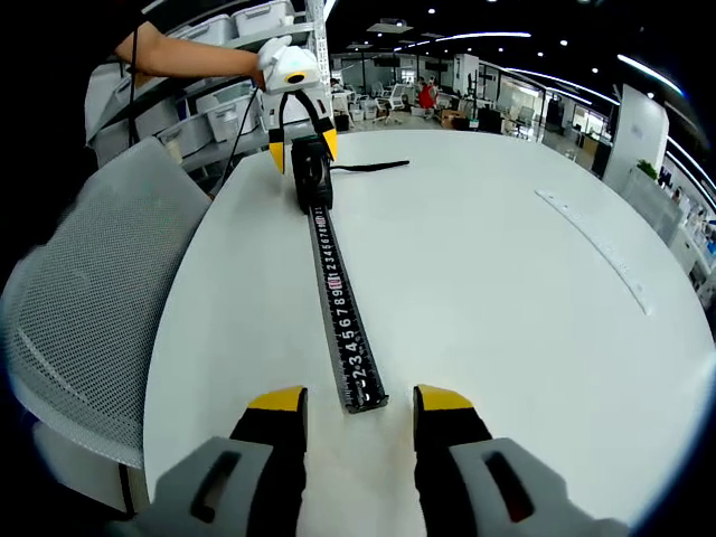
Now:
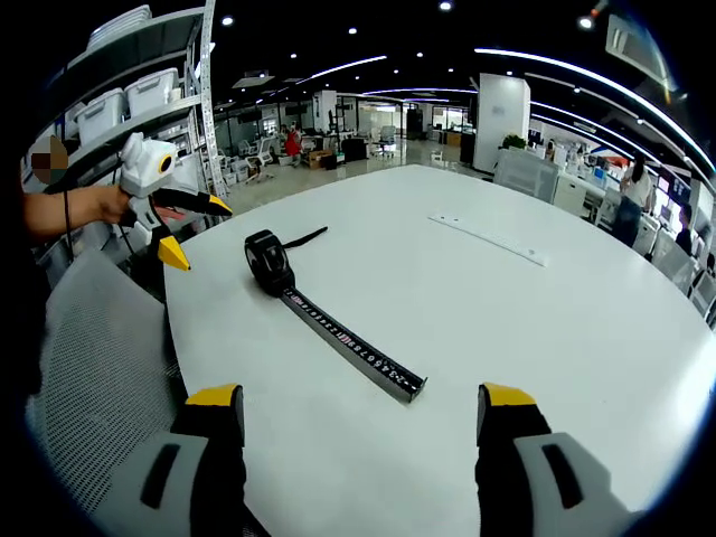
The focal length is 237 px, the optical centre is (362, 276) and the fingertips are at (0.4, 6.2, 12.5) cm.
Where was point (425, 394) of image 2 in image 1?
[378, 410]
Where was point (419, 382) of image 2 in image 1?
[377, 395]
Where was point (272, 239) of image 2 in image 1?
[318, 148]
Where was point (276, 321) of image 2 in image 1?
[288, 238]
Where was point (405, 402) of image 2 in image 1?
[347, 411]
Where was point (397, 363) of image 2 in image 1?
[370, 348]
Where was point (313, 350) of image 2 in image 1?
[298, 283]
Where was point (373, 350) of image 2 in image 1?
[355, 313]
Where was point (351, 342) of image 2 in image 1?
[338, 291]
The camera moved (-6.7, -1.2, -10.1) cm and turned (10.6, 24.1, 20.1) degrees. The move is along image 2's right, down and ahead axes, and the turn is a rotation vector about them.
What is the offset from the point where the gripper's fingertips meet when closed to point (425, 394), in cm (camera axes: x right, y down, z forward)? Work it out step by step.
Same point in image 1: (378, 410)
Lens distortion: large, but it has little effect on this depth
Without the rotation = (378, 410) rotated by (-10.6, -24.1, -20.1) degrees = (335, 480)
Parallax in x = 335 - 425 = -90 px
Pixels from centre = 335 - 362 = -27 px
Depth = (focal length * move right - pixels from centre * move ahead) / parallax = (237 * (-6.7) - (-27) * (-10.1)) / (-90) = (-1587.9 - 272.7) / (-90) = -1860.6 / (-90) = 20.7 cm
Right of the camera ≈ 6.2 cm
Down from the camera ≈ 11.6 cm
From the fingertips = (right, down, depth) - fingertips = (6.2, 11.6, 20.7) - (0.4, 6.2, 12.5) = (5.8, 5.4, 8.2) cm
Between the fingers? no
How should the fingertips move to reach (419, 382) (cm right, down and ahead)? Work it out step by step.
Same point in image 1: (377, 395)
Lens distortion: small
Without the rotation = (377, 395) rotated by (-10.6, -24.1, -20.1) degrees = (328, 464)
Parallax in x = 328 - 419 = -91 px
Pixels from centre = 328 - 362 = -34 px
Depth = (focal length * move right - pixels from centre * move ahead) / parallax = (237 * (-6.7) - (-34) * (-10.1)) / (-91) = (-1587.9 - 343.4) / (-91) = -1931.3 / (-91) = 21.2 cm
Right of the camera ≈ 5.6 cm
Down from the camera ≈ 10.4 cm
From the fingertips = (right, down, depth) - fingertips = (5.6, 10.4, 21.2) - (0.4, 6.2, 12.5) = (5.2, 4.2, 8.7) cm
Between the fingers? no
